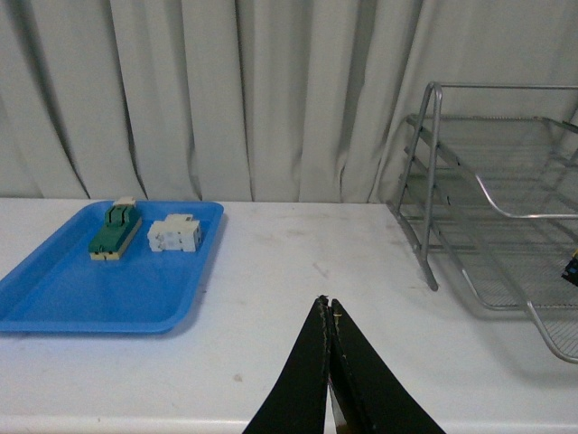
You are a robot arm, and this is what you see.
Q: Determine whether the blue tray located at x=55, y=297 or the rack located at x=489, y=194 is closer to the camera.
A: the rack
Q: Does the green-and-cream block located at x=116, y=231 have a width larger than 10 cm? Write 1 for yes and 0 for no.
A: 0
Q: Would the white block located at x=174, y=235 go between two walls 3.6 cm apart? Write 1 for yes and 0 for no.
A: 0
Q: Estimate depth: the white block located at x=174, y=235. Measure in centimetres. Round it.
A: 57 cm
